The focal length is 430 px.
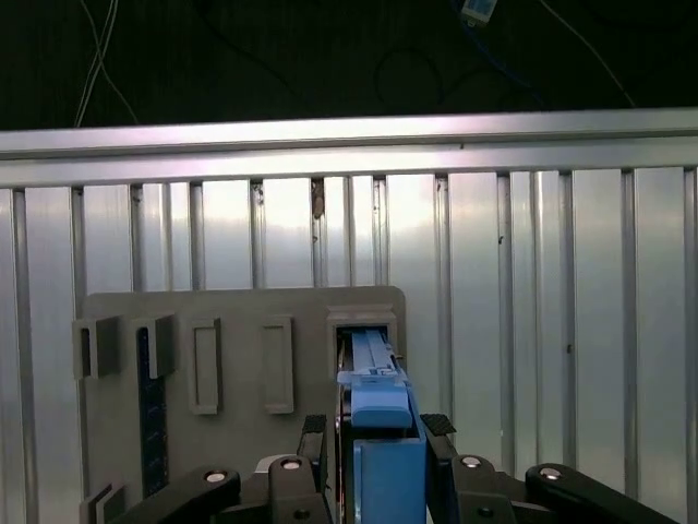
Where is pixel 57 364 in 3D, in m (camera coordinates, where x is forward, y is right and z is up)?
(0.286, -0.193, -0.065)

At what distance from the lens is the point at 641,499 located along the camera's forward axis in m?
0.277

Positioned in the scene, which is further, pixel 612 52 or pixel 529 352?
pixel 612 52

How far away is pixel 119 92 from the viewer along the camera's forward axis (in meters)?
1.127

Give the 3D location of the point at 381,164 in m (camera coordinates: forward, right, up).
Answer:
(0.279, 0.022, 0.066)

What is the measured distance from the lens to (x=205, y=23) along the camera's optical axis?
1.114 metres

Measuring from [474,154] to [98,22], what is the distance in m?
1.258

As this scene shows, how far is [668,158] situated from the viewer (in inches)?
10.73

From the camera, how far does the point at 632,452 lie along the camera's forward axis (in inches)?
10.96

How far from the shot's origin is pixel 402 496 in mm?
123

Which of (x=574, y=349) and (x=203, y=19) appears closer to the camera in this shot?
(x=574, y=349)

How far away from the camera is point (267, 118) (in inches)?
44.14

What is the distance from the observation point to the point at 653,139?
273 mm

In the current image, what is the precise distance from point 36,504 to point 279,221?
253mm

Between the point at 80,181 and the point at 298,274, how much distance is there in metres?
0.158

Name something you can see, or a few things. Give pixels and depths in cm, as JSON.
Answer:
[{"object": "disk", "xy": [376, 405], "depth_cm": 12.7}]

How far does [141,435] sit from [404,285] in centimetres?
18.1

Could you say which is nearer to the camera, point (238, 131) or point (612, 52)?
point (238, 131)
